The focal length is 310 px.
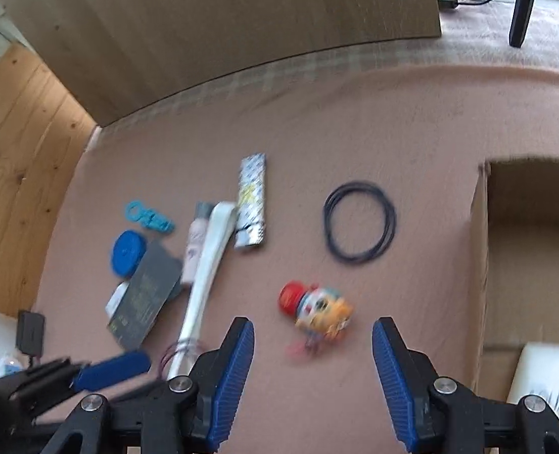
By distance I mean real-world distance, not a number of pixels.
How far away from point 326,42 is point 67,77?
418mm

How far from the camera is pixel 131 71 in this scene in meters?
0.373

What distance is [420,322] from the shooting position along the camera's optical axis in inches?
6.62

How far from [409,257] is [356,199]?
5.7 cm

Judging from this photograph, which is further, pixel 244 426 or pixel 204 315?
pixel 204 315

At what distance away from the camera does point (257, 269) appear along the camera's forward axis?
0.233 m

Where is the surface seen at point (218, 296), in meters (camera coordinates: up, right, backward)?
(-0.054, -0.049, -0.240)

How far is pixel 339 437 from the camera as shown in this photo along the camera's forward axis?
161 mm

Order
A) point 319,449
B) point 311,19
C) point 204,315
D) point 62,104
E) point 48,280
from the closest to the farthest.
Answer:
point 319,449 → point 204,315 → point 311,19 → point 48,280 → point 62,104

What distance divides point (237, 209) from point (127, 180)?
207mm

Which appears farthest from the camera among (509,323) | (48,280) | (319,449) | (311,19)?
(48,280)

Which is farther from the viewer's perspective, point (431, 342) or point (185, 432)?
point (431, 342)

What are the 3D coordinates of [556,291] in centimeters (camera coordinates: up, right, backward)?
(-3.6, 16.4, -12.8)

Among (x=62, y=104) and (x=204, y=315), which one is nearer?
(x=204, y=315)

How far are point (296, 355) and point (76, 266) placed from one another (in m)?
0.339

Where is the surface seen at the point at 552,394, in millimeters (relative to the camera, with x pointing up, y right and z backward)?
(-84, 136, -94)

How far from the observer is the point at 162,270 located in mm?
251

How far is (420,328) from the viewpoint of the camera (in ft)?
0.547

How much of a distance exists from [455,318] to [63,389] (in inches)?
10.17

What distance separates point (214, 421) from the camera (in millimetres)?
66

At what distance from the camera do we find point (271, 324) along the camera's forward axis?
0.694 feet

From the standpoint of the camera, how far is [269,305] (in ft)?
0.713

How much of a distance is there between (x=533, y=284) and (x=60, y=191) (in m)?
0.642
